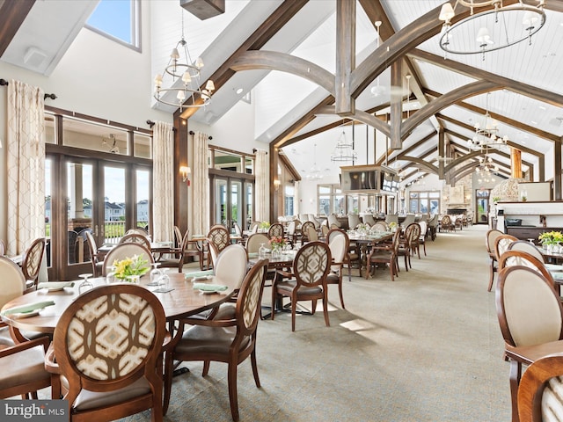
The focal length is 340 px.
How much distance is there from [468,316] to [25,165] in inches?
262

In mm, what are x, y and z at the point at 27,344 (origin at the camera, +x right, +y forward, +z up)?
(-1340, 1800, -704)

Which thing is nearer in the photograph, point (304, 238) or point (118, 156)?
point (118, 156)

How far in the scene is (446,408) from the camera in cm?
221

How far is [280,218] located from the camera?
558 inches

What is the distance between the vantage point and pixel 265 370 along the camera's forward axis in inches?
107

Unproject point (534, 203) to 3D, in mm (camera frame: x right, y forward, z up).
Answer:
(6370, 8586, 188)

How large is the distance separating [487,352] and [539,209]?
735 cm

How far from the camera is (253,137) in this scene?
37.7 ft

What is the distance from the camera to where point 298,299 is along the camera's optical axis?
3672 millimetres

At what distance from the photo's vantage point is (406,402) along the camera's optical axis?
2.27m

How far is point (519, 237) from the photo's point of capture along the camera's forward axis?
8.24 meters

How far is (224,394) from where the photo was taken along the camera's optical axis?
2363 mm

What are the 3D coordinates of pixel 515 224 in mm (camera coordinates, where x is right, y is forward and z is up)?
(5904, 8617, -345)

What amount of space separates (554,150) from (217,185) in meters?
10.9

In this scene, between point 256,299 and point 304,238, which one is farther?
point 304,238

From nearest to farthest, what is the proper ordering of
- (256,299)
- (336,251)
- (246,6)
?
(256,299), (336,251), (246,6)

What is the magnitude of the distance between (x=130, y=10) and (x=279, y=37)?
10.6 feet

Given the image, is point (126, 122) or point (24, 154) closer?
point (24, 154)

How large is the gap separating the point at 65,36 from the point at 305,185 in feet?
46.6

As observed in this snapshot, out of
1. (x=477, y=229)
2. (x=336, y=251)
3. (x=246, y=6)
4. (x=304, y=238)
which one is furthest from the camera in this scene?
(x=477, y=229)

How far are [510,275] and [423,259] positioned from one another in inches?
287

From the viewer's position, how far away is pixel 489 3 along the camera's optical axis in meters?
3.26
